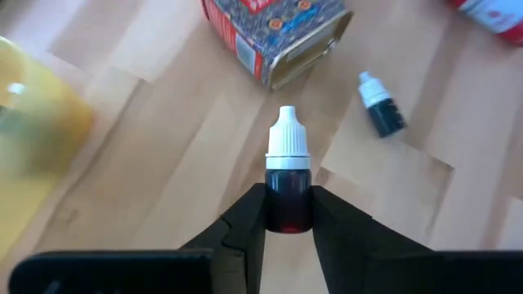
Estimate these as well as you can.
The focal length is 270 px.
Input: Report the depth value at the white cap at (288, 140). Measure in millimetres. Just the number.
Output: 98
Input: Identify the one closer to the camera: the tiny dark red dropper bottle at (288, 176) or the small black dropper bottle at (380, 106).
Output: tiny dark red dropper bottle
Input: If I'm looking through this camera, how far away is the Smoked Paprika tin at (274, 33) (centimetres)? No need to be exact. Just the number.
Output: 16
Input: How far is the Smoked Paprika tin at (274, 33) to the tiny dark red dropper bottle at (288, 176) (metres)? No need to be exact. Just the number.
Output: 0.10
